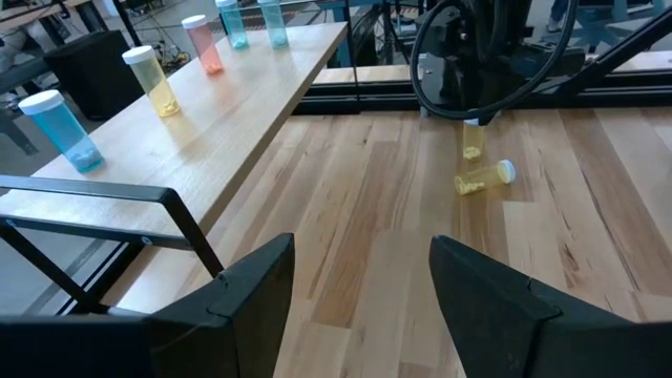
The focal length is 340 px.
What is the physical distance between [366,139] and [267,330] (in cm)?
44.3

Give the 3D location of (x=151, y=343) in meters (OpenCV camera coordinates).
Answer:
(-0.019, 0.016, 0.034)

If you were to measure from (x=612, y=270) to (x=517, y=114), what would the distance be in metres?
0.265

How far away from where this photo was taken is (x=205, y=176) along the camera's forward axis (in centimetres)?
24.0

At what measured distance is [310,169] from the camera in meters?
0.468

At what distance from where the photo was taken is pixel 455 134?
471 mm

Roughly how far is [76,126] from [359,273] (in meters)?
0.267

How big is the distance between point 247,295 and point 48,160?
120.11 inches

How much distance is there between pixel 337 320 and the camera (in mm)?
295

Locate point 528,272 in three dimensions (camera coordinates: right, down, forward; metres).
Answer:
(0.169, 0.071, 0.299)

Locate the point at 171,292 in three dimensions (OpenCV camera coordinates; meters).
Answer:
(-0.171, 0.103, 0.347)

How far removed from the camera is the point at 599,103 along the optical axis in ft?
1.506

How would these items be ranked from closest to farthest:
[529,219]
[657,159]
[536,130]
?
[529,219] < [657,159] < [536,130]

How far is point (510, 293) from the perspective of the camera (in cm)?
6.8

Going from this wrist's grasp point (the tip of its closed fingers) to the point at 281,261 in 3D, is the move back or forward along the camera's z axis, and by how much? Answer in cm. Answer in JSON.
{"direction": "back", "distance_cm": 2.5}

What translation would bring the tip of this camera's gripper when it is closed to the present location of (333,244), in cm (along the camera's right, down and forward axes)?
(-1.5, 3.6, 25.1)

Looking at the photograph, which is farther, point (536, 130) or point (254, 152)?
point (536, 130)

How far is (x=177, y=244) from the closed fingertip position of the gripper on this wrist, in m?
0.141

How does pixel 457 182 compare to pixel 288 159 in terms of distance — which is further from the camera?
pixel 288 159

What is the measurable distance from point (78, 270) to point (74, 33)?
387.7 cm

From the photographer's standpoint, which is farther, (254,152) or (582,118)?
(582,118)

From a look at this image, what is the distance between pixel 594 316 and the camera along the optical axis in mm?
59

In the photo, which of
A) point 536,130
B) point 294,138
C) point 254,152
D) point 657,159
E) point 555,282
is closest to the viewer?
point 254,152

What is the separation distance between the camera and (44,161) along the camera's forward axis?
2348 mm

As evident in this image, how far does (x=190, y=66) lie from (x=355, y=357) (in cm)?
39.0

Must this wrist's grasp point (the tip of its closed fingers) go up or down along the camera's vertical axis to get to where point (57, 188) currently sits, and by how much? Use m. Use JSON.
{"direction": "up", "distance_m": 0.021}

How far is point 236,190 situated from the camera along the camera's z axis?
0.238 m
